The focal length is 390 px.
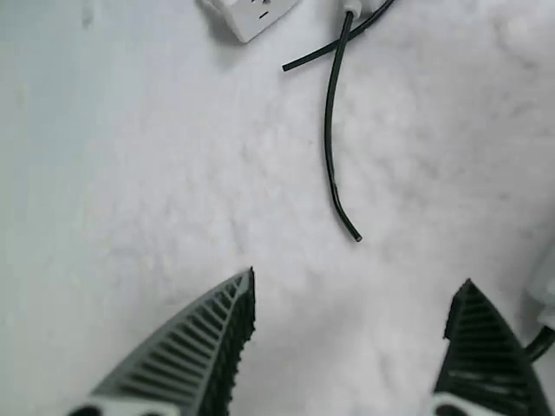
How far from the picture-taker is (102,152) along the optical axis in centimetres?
23.5

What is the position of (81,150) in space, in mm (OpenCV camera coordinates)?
(-114, -32, 241)

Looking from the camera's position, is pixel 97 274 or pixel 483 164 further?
pixel 97 274

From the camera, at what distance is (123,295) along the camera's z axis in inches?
8.09

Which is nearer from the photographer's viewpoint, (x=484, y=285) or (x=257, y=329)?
(x=484, y=285)

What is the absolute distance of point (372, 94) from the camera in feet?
0.613

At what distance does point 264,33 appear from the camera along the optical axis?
0.711 feet

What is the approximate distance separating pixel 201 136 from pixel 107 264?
8.6 cm

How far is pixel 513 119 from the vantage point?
16.5 centimetres

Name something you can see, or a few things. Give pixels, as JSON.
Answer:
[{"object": "white socket", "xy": [251, 13]}]

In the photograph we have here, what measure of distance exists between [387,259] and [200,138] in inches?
4.53

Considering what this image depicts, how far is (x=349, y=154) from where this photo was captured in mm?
184

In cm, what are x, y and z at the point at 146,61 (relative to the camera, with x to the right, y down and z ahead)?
(-7.5, -8.7, 24.1)

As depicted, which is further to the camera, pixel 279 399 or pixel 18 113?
pixel 18 113

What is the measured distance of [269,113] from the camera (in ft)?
0.666

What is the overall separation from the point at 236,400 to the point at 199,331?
0.094 m

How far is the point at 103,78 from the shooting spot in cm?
25.1

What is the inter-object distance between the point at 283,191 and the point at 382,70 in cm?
7.4
